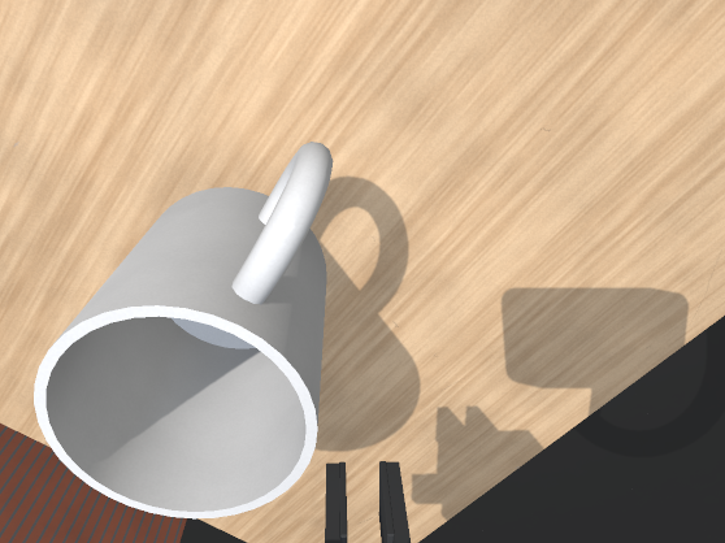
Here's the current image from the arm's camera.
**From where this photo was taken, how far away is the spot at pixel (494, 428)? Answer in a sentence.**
Seen from the camera, the spot at pixel (494, 428) lies at a depth of 25.3 centimetres.

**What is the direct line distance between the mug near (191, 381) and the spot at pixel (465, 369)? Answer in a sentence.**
The straight-line distance between the mug near (191, 381) and the spot at pixel (465, 369) is 11.8 centimetres.

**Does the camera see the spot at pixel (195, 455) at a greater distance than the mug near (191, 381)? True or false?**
false

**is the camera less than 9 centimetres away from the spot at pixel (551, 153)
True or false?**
false

